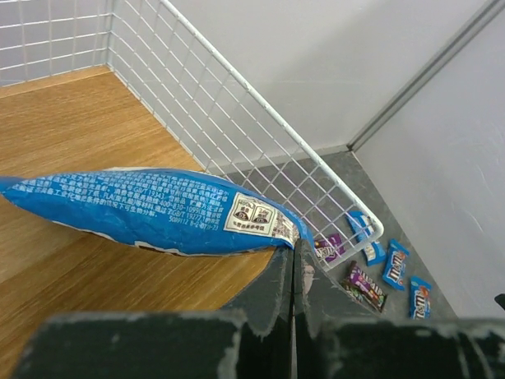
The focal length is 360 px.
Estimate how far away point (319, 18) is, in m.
0.54
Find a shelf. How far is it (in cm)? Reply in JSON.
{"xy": [27, 122], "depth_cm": 18.2}
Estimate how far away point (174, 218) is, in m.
0.13
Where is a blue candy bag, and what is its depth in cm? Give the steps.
Position in the image: (150, 210)
Edge pixels: (137, 246), (145, 168)
Span in the image = sqrt((145 - 137)**2 + (246 - 168)**2) = 78 px
Actual span ~ 3.0 cm
Distance from the camera = focal length * actual span / span in the image = 360 * 3.0 / 78 = 13.8 cm
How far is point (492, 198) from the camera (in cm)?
81.8
